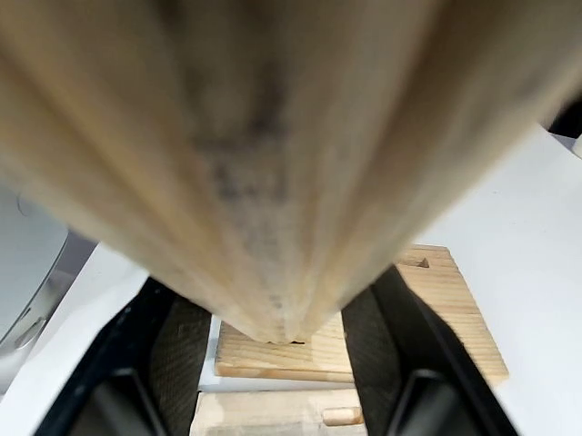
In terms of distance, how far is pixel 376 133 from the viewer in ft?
0.144

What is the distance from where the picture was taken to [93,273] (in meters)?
0.244

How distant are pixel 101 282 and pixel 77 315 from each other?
0.030 metres

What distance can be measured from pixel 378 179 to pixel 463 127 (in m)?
0.015

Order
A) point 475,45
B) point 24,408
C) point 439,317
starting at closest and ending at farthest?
point 475,45
point 439,317
point 24,408

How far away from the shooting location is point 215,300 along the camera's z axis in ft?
0.235

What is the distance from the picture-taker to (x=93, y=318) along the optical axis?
0.218 m

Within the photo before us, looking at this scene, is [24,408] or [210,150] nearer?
[210,150]

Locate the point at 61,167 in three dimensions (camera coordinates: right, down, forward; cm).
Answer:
(-3.9, -1.1, 4.7)

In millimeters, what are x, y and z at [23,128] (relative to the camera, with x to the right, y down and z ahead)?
(-44, -18, 46)

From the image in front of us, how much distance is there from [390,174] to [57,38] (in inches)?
2.20

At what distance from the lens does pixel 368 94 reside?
0.040 m

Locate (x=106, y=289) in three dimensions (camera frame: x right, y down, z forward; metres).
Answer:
(-0.153, 0.048, 0.235)

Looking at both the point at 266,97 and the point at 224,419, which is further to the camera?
the point at 224,419

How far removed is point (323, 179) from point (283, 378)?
15.9 centimetres

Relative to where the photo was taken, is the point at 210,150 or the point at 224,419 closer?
the point at 210,150

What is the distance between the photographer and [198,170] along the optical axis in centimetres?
4.7

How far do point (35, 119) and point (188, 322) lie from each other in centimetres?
5.2

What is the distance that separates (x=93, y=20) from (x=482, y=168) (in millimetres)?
68

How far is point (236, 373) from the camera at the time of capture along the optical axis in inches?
6.61

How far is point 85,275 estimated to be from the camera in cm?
24.2

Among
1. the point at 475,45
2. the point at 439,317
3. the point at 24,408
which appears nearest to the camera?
the point at 475,45

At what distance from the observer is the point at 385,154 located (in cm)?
4.6
